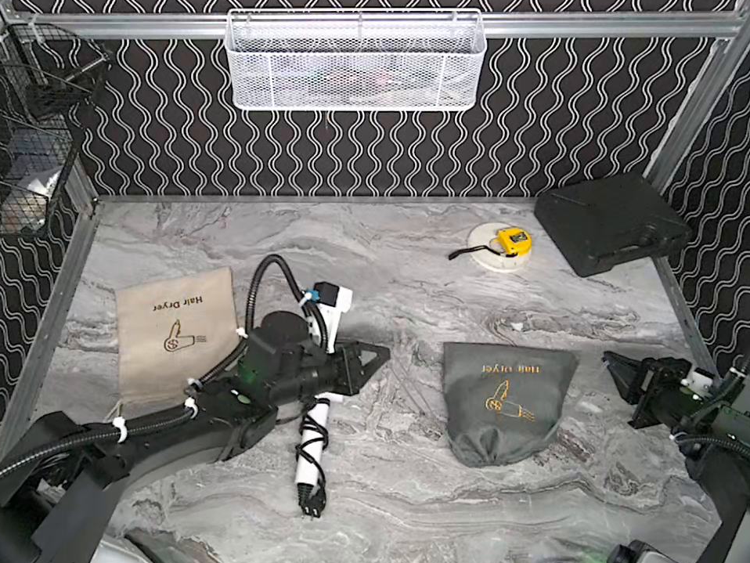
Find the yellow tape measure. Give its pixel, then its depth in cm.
(516, 241), 112.8 cm
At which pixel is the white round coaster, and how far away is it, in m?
(484, 234), 1.168 m
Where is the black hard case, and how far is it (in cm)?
(630, 216), 114.3 cm
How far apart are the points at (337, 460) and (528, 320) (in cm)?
42.6
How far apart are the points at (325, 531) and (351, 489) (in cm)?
7.0
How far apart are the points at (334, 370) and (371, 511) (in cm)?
24.6
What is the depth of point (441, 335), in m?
1.042
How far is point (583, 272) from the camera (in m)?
1.097
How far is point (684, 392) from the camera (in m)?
0.751
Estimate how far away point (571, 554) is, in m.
0.813
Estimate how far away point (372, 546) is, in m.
0.815
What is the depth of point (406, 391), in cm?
96.5
